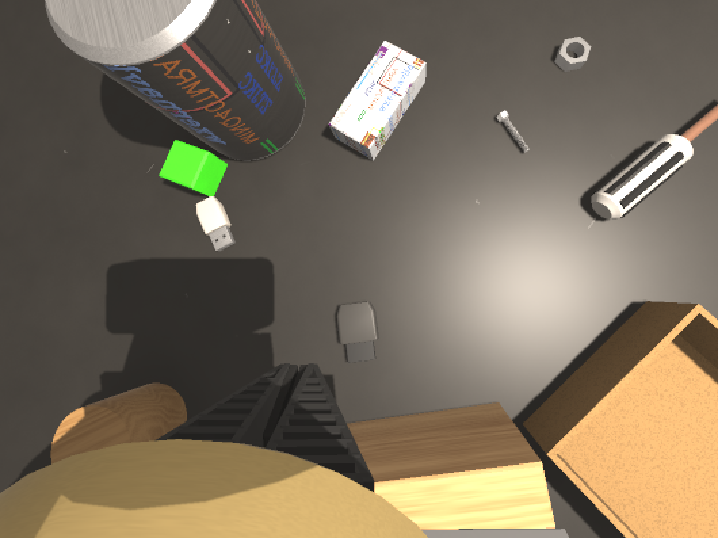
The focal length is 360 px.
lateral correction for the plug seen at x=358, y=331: Right.
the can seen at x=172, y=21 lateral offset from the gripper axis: Left by 5.0 centimetres.
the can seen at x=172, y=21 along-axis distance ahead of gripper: 5.3 centimetres.
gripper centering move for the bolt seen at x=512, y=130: Right by 10.6 centimetres, up by 7.8 centimetres.
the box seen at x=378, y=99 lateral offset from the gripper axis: Right by 2.5 centimetres.
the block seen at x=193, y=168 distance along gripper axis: 12.8 centimetres.
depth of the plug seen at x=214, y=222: 22.7 centimetres.
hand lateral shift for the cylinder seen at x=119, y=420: Left by 10.6 centimetres.
